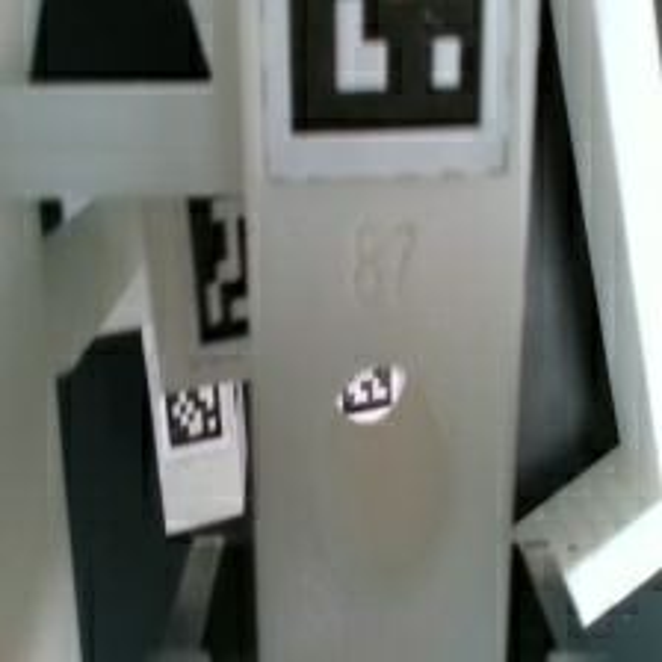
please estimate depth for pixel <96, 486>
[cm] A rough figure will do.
I'd say 22 cm.

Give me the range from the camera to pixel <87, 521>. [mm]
219 mm from the camera.

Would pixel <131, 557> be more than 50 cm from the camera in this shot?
No.

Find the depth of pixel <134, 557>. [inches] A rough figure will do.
It's 9 in away.

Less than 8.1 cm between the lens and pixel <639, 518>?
No.

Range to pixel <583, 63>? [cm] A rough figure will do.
Roughly 18 cm.

